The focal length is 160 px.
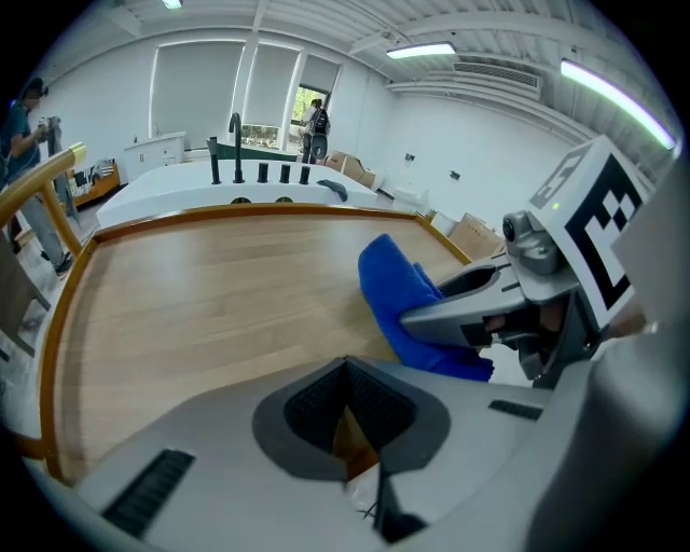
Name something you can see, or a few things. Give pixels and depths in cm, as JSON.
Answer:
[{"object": "bench", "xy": [194, 291], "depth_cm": 11.8}, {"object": "cloth", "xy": [392, 286], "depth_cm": 13.7}]

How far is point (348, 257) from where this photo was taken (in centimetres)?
21.1

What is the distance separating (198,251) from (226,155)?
2.295 metres

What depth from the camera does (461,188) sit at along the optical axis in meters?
2.351

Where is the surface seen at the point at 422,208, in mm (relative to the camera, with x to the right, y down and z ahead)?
(1583, -1399, 2973)

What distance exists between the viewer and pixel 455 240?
1.891 m

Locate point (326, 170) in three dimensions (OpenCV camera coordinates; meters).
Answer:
(-0.137, -0.833, 1.135)

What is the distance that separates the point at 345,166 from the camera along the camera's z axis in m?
2.481

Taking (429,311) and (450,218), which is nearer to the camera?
(429,311)

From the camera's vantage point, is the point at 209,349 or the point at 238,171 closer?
the point at 209,349

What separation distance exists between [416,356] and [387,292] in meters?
0.061

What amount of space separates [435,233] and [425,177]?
343.7 cm

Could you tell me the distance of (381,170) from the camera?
349.0cm

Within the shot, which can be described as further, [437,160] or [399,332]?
[437,160]

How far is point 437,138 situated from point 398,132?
99.0 centimetres

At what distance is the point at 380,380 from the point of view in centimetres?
7.5

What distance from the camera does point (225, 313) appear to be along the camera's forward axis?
0.385 ft

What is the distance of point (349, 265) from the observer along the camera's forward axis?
0.200 meters
